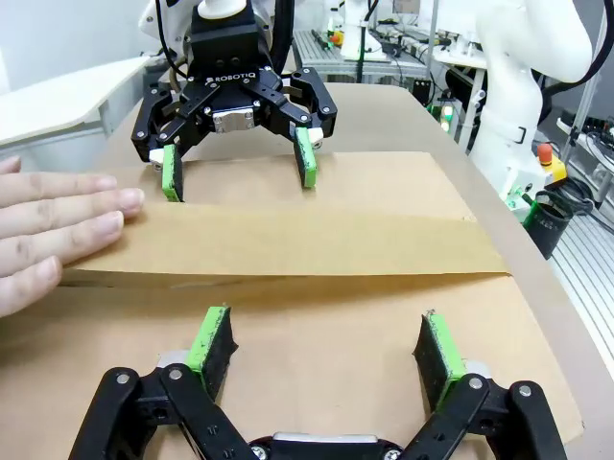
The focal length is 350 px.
depth of the cardboard near [385, 181] - 0.25 meters
the strip near [288, 244] distance from lens - 0.18 meters
